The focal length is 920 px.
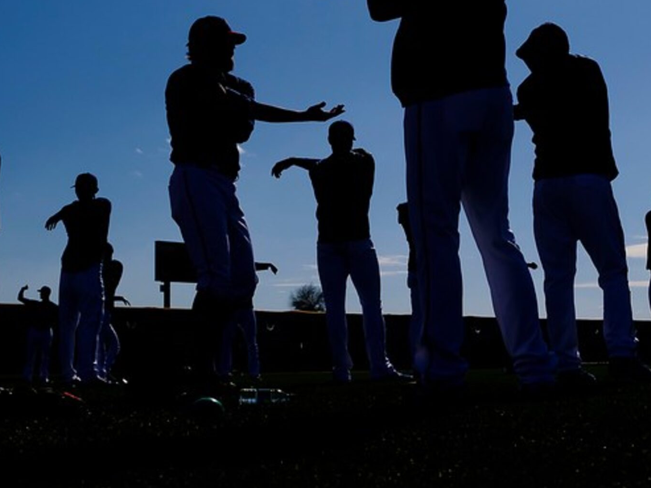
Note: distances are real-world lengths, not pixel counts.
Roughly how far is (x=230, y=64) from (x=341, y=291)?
4461 mm

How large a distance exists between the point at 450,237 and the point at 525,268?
0.53 m

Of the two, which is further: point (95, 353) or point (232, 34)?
point (95, 353)

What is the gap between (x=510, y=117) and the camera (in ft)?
14.9

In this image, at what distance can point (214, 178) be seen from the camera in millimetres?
5640

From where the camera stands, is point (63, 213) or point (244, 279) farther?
point (63, 213)

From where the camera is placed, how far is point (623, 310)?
673cm

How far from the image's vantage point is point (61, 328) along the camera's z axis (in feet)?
35.3

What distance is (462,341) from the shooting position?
420cm

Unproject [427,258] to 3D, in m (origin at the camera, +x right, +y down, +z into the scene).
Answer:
(0.50, 0.07, 4.52)

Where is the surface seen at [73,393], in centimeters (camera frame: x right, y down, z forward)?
(-189, 112, 704)

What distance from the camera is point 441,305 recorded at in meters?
4.50

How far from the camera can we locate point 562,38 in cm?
664

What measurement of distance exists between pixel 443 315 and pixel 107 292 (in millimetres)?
9917

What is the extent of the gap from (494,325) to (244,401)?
2258cm

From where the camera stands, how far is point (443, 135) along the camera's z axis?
4474 mm

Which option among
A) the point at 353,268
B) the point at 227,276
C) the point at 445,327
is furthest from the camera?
the point at 353,268

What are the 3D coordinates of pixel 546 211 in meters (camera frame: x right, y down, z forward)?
(1.62, -0.24, 6.76)

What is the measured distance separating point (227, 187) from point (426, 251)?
5.62ft

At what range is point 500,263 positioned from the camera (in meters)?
4.74

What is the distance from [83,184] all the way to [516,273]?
22.4 feet

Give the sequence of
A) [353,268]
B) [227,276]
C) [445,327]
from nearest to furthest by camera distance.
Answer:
1. [445,327]
2. [227,276]
3. [353,268]

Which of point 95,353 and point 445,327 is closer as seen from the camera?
point 445,327
